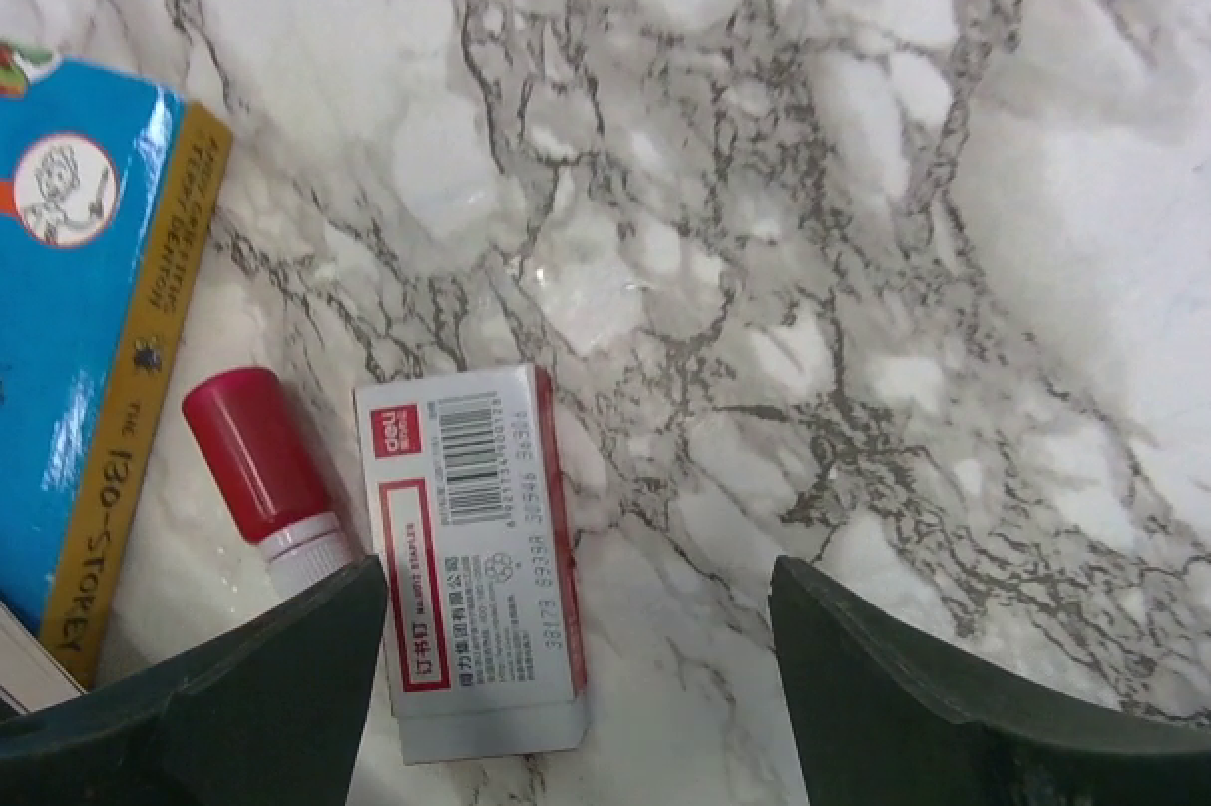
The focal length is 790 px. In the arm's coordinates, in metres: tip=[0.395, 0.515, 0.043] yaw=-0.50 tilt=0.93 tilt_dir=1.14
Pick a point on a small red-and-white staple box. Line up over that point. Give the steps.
Small red-and-white staple box: at (469, 559)
Where the gripper would land: (585, 570)
Offset right in the image ~ -0.022 m
Offset up in the image ~ 0.003 m
Image right, in the arm's axes = (cos(yaw), sin(yaw)) = (cos(-0.50), sin(-0.50)) = (0.878, -0.479)
Image up, in the arm's axes = (-sin(yaw), cos(yaw)) = (0.479, 0.878)
Move = offset right * image right + offset up * image up = -0.022 * (0.878, -0.479) + 0.003 * (0.479, 0.878) = (-0.018, 0.013) m
New position = tip + move = (0.395, 0.515) + (-0.018, 0.013) = (0.377, 0.528) m
Distance to move = sqrt((-0.018)**2 + 0.013**2) = 0.022 m
Lined up to begin with (within 0.02 m)? 0.022 >= 0.02, so no
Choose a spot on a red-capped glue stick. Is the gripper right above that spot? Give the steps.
Red-capped glue stick: at (260, 459)
Where the gripper would land: (585, 570)
Offset right in the image ~ -0.064 m
Offset up in the image ~ 0.024 m
Image right, in the arm's axes = (cos(yaw), sin(yaw)) = (cos(-0.50), sin(-0.50)) = (0.878, -0.479)
Image up, in the arm's axes = (-sin(yaw), cos(yaw)) = (0.479, 0.878)
Move = offset right * image right + offset up * image up = -0.064 * (0.878, -0.479) + 0.024 * (0.479, 0.878) = (-0.045, 0.052) m
New position = tip + move = (0.395, 0.515) + (-0.045, 0.052) = (0.350, 0.567) m
Distance to move = sqrt((-0.045)**2 + 0.052**2) = 0.069 m
Lined up (within 0.02 m)? 0.069 >= 0.02, so no
